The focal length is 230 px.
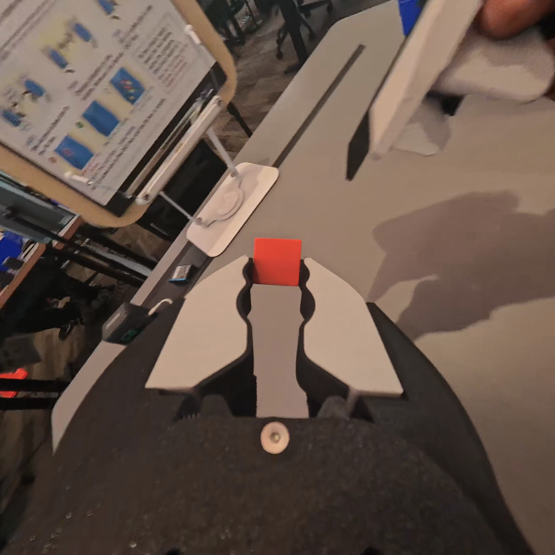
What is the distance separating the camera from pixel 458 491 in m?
0.04

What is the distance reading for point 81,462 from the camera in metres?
0.05

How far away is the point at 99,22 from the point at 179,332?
427 mm

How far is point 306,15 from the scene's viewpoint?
2.63 m

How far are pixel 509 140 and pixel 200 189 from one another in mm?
1228

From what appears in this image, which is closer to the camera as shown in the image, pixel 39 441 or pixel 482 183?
pixel 482 183

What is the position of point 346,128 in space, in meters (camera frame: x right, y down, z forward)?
(0.127, -0.274, 0.428)

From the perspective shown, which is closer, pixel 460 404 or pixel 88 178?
pixel 460 404

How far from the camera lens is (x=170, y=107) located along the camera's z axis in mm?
346

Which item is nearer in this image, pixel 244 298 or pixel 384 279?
pixel 244 298

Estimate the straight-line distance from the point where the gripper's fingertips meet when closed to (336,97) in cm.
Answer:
51.4

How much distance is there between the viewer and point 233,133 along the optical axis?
2402 millimetres

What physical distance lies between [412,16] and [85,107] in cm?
47.8

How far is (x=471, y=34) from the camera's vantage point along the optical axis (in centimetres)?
9.2

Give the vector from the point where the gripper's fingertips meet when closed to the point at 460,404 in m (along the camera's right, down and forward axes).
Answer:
(0.048, 0.043, -0.083)

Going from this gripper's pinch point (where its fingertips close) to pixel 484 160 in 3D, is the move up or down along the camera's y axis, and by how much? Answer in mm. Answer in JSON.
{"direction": "up", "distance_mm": 129}

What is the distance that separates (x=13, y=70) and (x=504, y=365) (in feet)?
1.89

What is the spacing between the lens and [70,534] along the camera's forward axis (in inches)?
1.46

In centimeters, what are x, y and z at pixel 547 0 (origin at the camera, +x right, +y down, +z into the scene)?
(9.6, -9.9, 8.3)

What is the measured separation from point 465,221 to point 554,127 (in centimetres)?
13.7

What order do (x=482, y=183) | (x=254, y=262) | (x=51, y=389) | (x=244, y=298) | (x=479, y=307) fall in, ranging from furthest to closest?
(x=51, y=389)
(x=482, y=183)
(x=479, y=307)
(x=254, y=262)
(x=244, y=298)

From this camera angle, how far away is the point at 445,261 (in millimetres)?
254

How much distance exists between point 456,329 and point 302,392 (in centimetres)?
17.4

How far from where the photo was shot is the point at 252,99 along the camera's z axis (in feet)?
8.30

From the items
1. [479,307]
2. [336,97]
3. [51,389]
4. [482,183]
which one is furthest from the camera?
[51,389]

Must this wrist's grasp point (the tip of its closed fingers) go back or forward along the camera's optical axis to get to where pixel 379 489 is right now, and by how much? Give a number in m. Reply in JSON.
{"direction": "back", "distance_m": 0.101}

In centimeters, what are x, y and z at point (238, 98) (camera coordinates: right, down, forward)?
(-46.6, -211.2, 275.1)
